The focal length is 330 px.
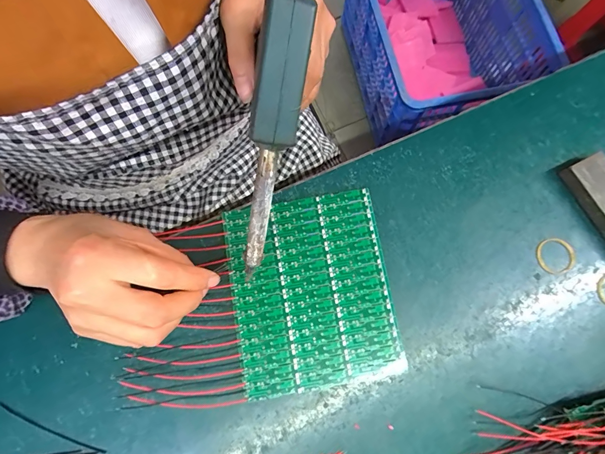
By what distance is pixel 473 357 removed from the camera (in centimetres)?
27.3

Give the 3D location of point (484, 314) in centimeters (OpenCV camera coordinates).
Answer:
(15.2, 7.3, 27.9)

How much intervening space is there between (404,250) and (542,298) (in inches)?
4.71

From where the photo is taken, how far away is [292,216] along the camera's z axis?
0.931ft

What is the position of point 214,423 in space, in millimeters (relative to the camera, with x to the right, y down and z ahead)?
(-68, 152, 259)

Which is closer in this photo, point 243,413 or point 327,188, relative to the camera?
point 243,413

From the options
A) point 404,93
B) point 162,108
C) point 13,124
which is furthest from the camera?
point 404,93

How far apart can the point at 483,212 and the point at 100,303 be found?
30.5cm

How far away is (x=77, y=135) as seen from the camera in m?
0.217

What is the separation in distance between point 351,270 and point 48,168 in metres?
0.262

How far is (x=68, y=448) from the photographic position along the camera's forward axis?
0.834 ft

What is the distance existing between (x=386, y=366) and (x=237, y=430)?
0.125 meters

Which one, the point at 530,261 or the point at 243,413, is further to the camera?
the point at 530,261

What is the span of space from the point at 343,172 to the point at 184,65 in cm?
15.4

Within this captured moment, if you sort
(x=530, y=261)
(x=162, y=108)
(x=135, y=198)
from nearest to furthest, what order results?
(x=162, y=108) → (x=530, y=261) → (x=135, y=198)

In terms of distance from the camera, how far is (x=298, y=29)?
0.181 m

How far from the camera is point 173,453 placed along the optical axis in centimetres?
25.5

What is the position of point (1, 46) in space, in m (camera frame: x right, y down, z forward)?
(-0.167, -0.100, 0.185)

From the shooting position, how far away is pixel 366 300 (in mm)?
268

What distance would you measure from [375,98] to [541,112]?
0.684 metres

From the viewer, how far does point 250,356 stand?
0.852 feet

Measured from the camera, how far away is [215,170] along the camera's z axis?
1.220 ft
